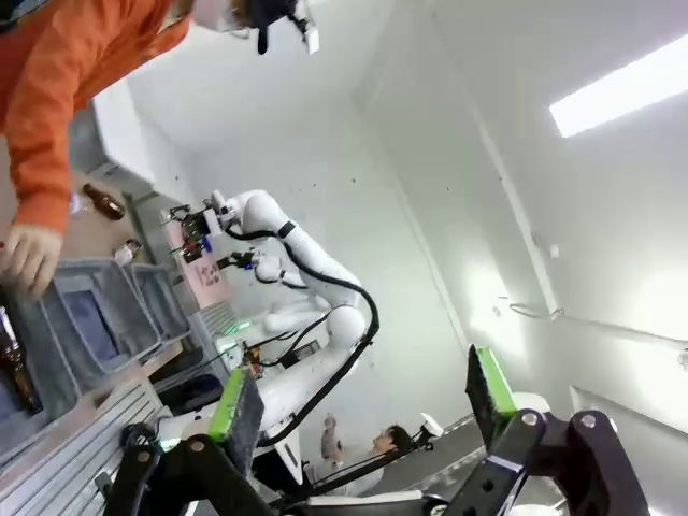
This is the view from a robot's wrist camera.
- Measure the surface at (483, 128) to the surface at (557, 227), straight line. Measure in m.
- Approximately 0.7 m.
- Say the depth of the surface at (400, 87). Measure in m.
- Approximately 3.0 m.
- Say which is nearer to the lens: the surface at (452, 473) or the surface at (670, 385).
- The surface at (670, 385).
